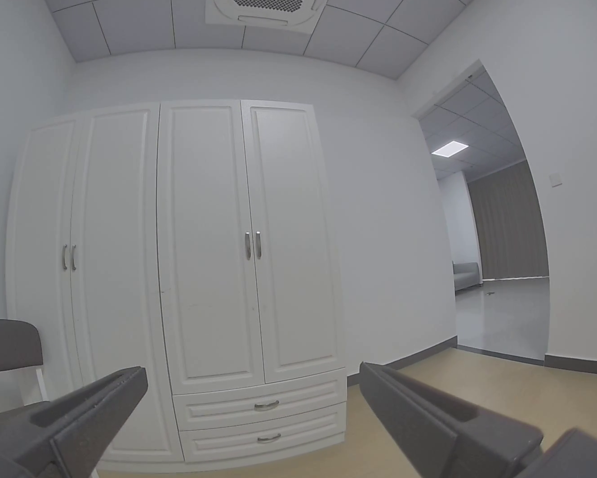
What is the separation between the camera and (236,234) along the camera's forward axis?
0.947 metres

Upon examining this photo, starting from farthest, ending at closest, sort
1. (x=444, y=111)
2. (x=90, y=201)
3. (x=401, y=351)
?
(x=444, y=111) > (x=401, y=351) > (x=90, y=201)

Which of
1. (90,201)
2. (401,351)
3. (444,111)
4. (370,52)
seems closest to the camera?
(90,201)

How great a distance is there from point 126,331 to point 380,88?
119.18 inches

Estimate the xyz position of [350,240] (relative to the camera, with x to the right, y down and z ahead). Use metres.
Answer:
(0.397, 0.011, 1.781)

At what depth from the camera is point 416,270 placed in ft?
6.561

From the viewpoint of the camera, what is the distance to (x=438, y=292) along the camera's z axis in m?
2.082

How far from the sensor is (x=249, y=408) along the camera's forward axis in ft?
2.765

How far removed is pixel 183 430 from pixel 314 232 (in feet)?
3.491

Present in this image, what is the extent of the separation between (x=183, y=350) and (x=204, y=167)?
78.1 cm

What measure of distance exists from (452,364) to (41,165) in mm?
3096

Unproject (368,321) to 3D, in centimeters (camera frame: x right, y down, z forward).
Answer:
(55.6, 62.0, 173.6)

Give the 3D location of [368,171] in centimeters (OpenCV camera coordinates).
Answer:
(60.8, -56.9, 197.1)

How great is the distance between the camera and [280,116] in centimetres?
112.4

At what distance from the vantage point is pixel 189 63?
158.9 cm

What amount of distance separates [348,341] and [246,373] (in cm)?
98.4

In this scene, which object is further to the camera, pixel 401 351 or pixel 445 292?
pixel 445 292

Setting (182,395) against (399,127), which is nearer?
(182,395)

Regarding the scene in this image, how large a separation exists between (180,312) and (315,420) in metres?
0.815

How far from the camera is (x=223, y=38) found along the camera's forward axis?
5.368ft

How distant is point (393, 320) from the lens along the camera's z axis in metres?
1.824

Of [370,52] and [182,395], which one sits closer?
[182,395]

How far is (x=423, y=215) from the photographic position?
2.142 meters
